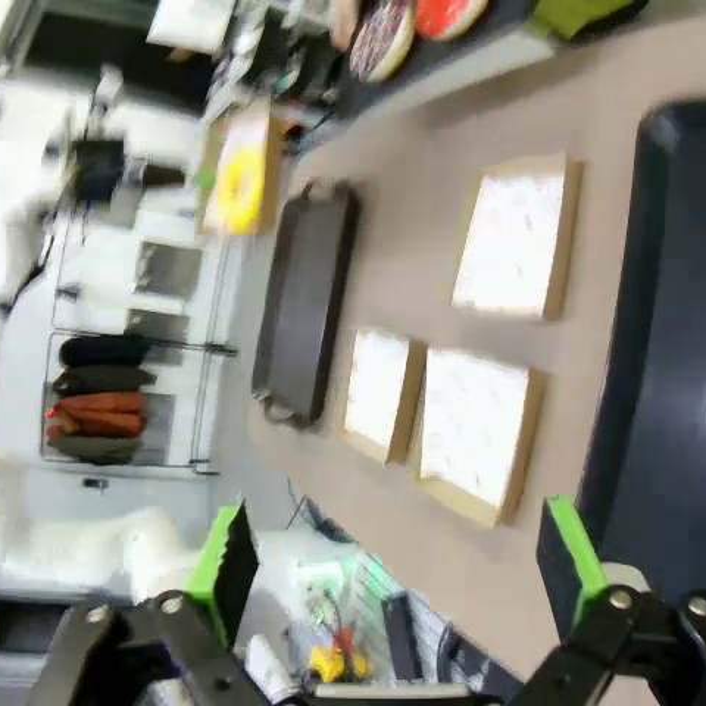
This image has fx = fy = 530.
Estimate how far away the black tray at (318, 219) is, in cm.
91.7
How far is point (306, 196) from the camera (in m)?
0.92
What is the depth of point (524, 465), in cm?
45.9
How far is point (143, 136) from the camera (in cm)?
353.4
